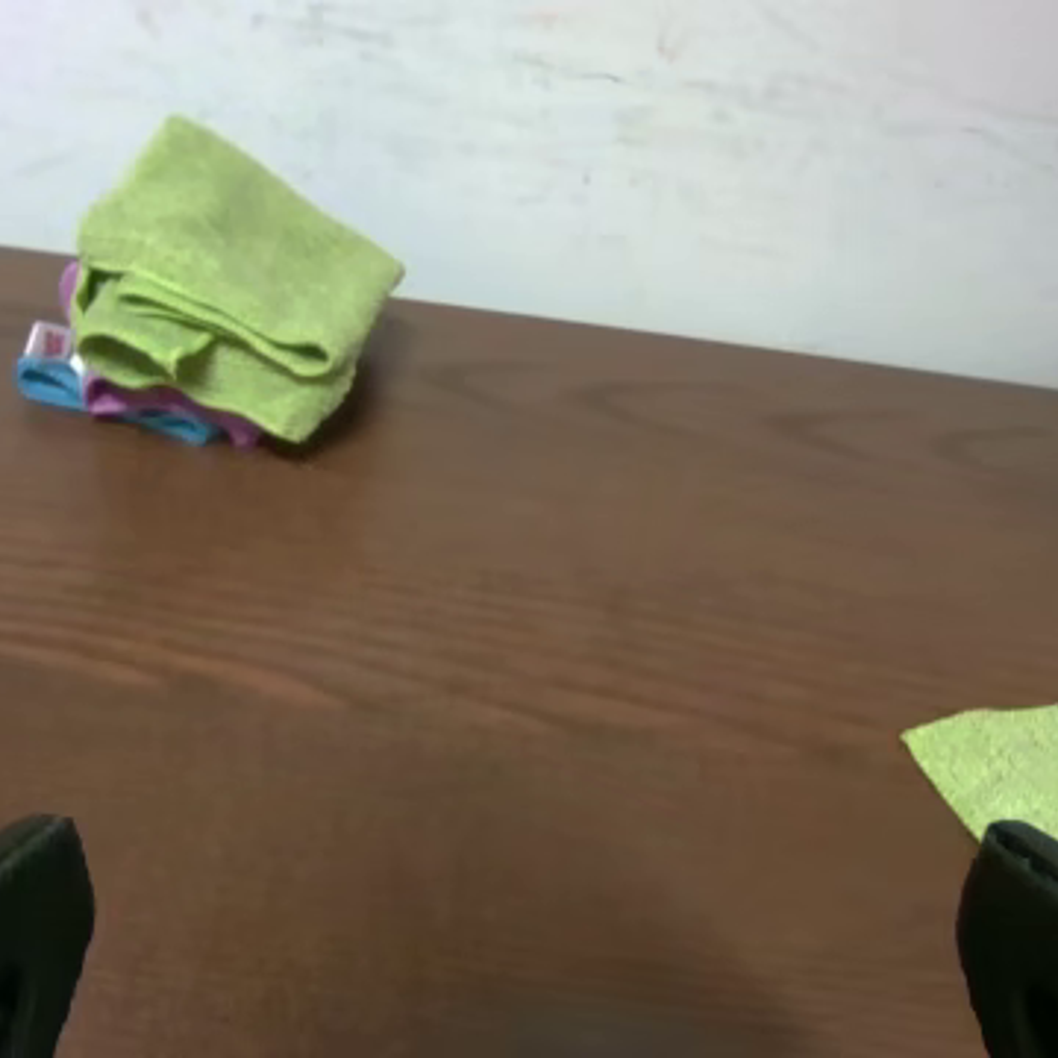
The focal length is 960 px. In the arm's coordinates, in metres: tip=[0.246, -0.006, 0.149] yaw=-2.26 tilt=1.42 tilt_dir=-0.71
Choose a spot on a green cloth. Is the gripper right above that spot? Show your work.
Green cloth: at (233, 283)
Where the gripper would land: below the picture
Offset right in the picture ≈ -0.112 m
Offset up in the picture ≈ 0.338 m
Picture right, in the arm's axes = (cos(yaw), sin(yaw)) = (cos(-2.26), sin(-2.26)) = (-0.636, -0.772)
Picture up, in the arm's axes = (-sin(yaw), cos(yaw)) = (0.772, -0.636)
Move = offset right * picture right + offset up * picture up = -0.112 * (-0.636, -0.772) + 0.338 * (0.772, -0.636) = (0.332, -0.129) m
Target = tip + move = (0.246, -0.006) + (0.332, -0.129) = (0.578, -0.135) m
Length of the move = sqrt(0.332^2 + (-0.129)^2) = 0.356 m
Lined up (within 0.02 m)? 0.356 >= 0.02, so no
